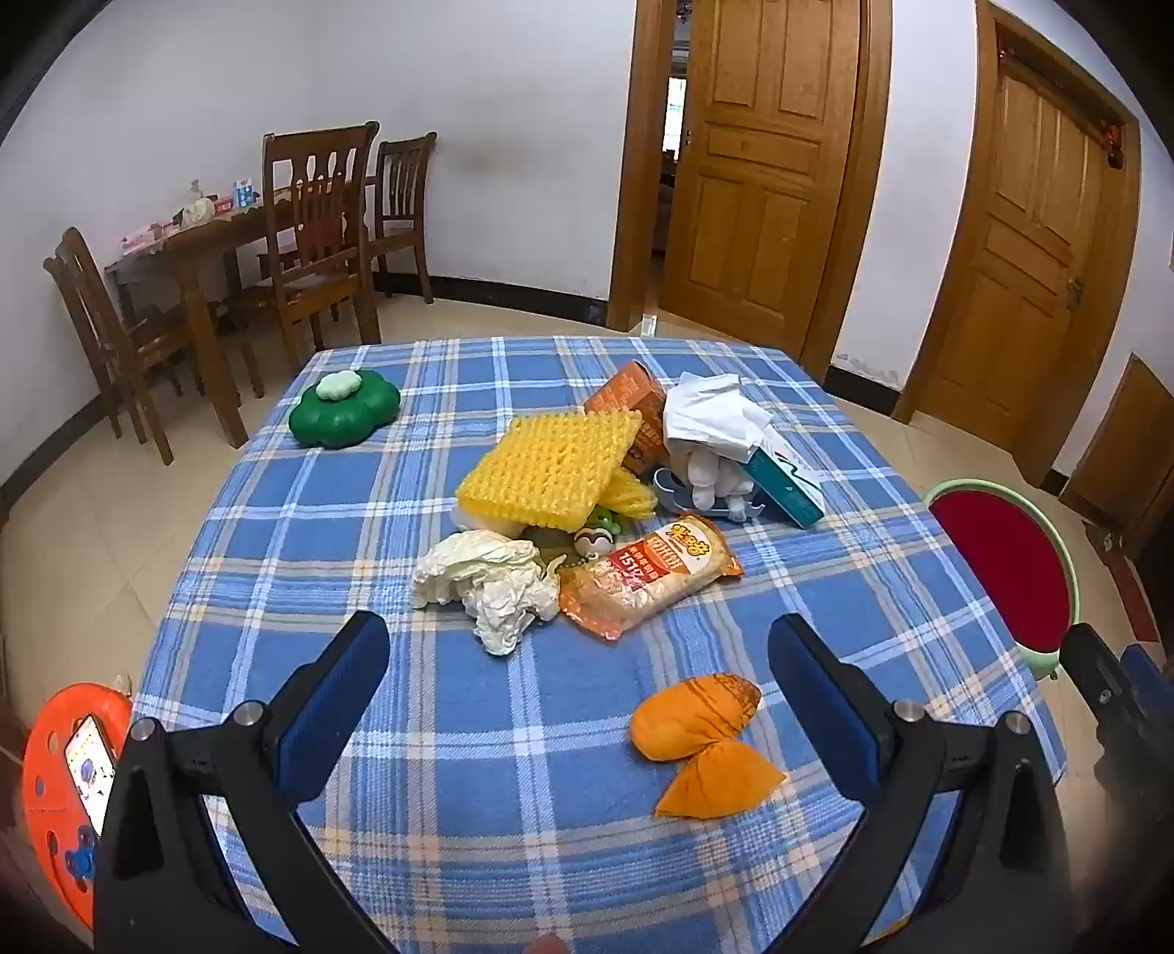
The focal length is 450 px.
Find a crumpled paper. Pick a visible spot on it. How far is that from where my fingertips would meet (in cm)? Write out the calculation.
Where the fingertips would meet: pixel (581, 603), depth ≈ 13.1 cm
Crumpled paper: pixel (489, 580), depth ≈ 19.6 cm
Ahead = object depth - fingertip depth = 19.6 - 13.1 = 6.5 cm
Right of the fingertips ≈ -4.1 cm
Down from the fingertips ≈ 0.8 cm
Total distance = √(ahead² + right² + down²) = √(6.5² + (-4.1)² + 0.8²) = 7.7 cm
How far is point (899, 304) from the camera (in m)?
1.327
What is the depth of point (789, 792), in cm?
14.9
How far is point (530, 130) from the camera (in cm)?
148.0
